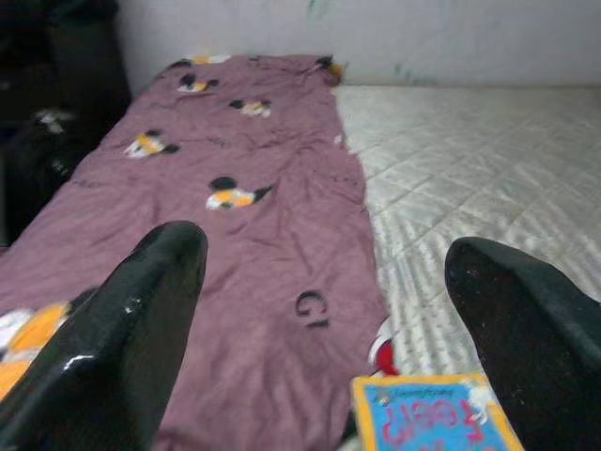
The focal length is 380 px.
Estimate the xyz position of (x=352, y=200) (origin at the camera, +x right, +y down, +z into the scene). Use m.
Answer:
(0.092, -0.047, 0.728)

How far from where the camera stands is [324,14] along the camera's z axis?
4.096 ft

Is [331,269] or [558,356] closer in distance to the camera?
[558,356]

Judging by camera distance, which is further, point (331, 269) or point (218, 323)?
point (331, 269)

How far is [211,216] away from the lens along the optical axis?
0.68 meters

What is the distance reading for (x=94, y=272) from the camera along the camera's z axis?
559 mm

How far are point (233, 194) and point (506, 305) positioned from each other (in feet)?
2.27

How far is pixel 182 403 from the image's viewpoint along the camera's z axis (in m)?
0.32

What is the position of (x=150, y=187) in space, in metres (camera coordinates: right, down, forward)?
(-0.300, -0.075, 0.753)

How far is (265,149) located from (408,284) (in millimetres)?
477

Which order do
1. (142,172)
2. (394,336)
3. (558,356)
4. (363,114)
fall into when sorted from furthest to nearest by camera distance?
(363,114)
(142,172)
(394,336)
(558,356)

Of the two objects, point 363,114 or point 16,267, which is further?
point 363,114

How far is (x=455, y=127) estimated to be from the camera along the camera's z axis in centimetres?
106.0

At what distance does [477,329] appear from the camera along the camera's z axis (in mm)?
89

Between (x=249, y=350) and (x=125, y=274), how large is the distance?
1.097ft

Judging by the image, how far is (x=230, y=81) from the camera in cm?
119.4

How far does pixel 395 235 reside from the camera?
0.67 meters

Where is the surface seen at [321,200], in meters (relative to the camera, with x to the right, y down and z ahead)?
(0.033, -0.046, 0.717)

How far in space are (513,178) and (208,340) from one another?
29.46 inches

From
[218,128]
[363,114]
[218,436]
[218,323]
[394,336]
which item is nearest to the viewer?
[218,436]

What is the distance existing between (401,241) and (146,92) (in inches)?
36.06

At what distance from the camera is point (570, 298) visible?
6.5 centimetres

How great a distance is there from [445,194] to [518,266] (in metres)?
0.75
